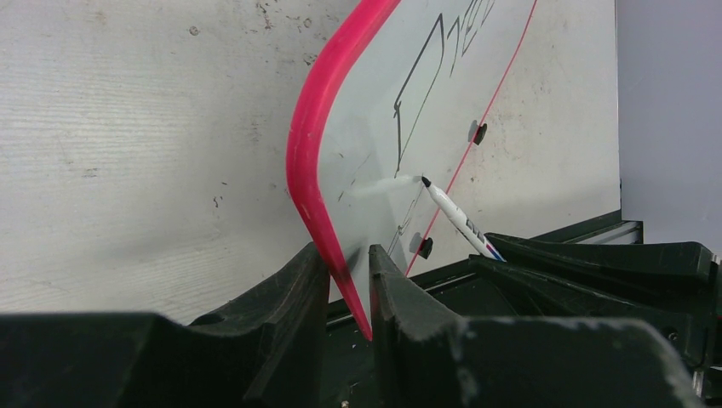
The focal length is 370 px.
Give the along-axis distance from the fingertip plane to the marker @ <477, 242>.
=> About 59 mm.
Can you confirm the marker @ <477, 242> lies to the right of the end effector?
=> Yep
